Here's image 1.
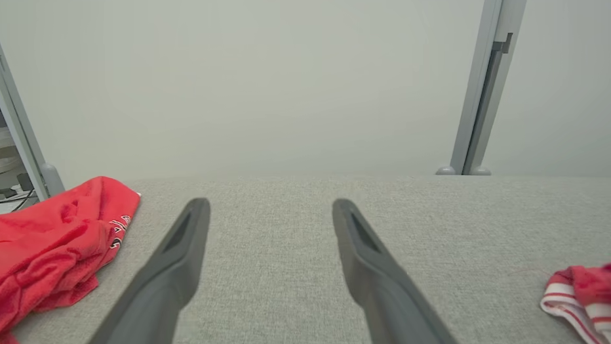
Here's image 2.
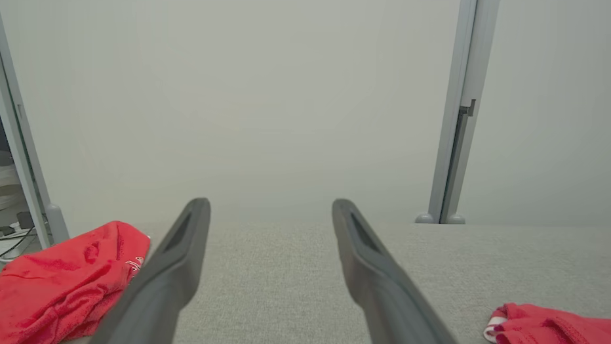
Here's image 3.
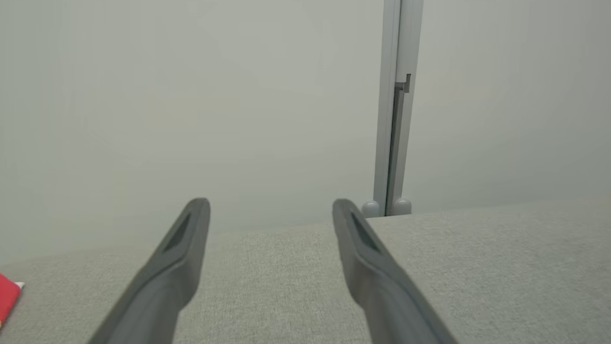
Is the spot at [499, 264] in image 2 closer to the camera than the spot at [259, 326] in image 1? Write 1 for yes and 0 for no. 0
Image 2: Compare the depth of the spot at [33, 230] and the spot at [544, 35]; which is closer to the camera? spot at [544, 35]
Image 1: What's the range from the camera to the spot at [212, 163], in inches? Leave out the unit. 28.9
